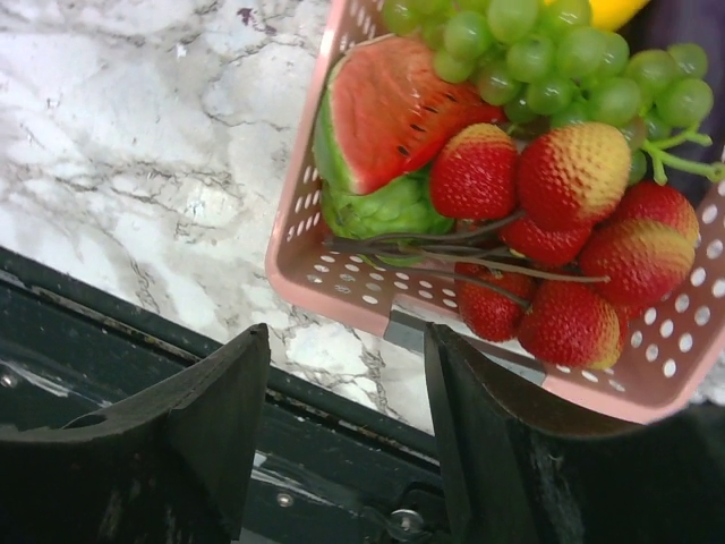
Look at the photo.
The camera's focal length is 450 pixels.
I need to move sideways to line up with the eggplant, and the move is 0.14 metres to the right.
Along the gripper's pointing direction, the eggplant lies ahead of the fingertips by 0.13 metres.
